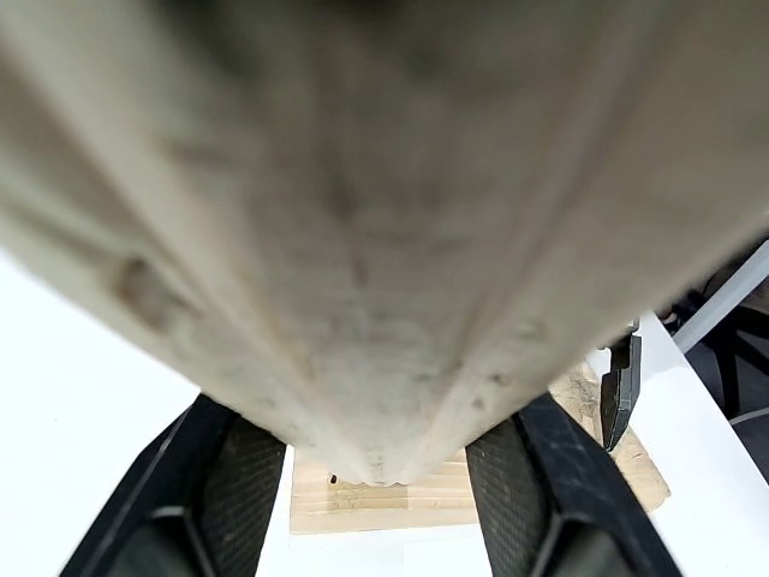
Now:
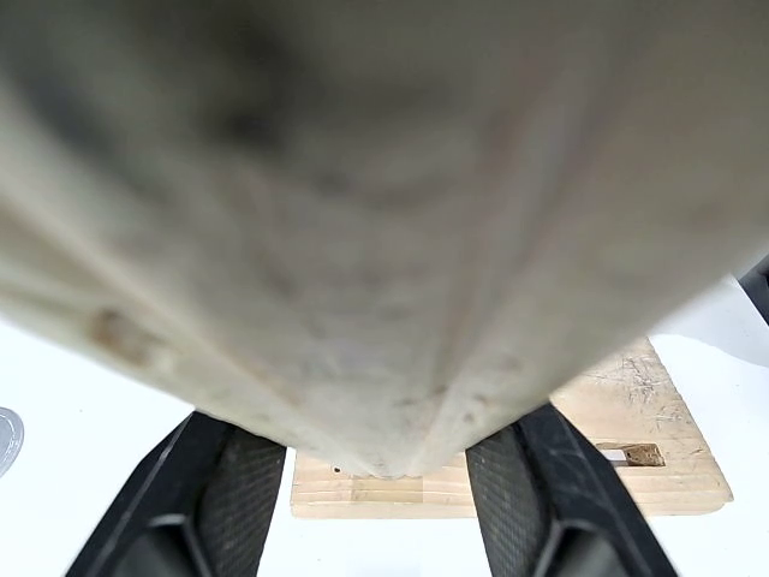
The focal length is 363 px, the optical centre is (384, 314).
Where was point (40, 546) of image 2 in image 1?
[12, 538]
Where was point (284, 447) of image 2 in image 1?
on the gripper
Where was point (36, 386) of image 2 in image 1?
[30, 388]
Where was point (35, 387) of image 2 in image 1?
[28, 389]
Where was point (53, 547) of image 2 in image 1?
[25, 540]
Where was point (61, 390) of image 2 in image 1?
[54, 394]
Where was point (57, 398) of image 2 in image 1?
[48, 401]
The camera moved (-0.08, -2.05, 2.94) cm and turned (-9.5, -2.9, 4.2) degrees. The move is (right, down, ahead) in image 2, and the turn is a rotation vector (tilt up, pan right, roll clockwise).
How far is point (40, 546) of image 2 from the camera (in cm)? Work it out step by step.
In image 1: (12, 538)
Lens distortion: too large to triangulate
Depth by eye ≈ 18.1 cm
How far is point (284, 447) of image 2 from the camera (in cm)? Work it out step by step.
In image 1: it moves with the camera, so can't triangulate
Depth by eye ≈ 8.1 cm
